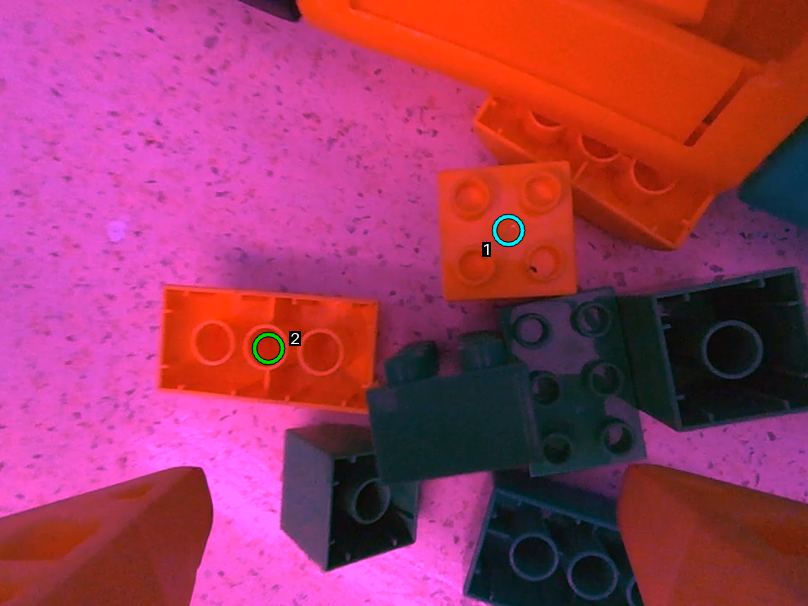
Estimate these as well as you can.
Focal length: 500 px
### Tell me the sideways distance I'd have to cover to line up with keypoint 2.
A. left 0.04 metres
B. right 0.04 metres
A

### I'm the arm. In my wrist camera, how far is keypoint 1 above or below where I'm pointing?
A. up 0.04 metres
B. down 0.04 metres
A

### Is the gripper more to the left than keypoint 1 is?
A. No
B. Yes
B

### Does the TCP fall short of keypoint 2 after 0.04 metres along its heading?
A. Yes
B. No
A

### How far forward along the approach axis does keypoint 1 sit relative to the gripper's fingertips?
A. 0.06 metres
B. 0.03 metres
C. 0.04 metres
C

